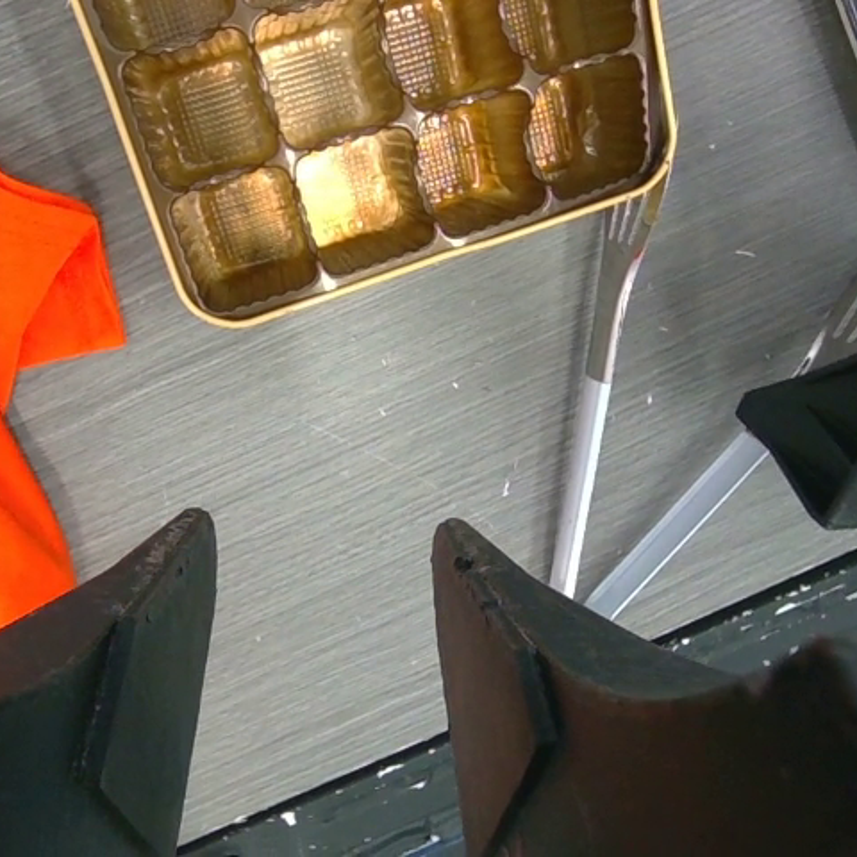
i'm wondering: would 110 mm forward leave the fingertips short of the tray seen at (x=363, y=134)?
(A) No
(B) Yes
Answer: (B) Yes
Compared with the tray seen at (x=363, y=134), is the gripper farther left?
(A) No
(B) Yes
Answer: (B) Yes
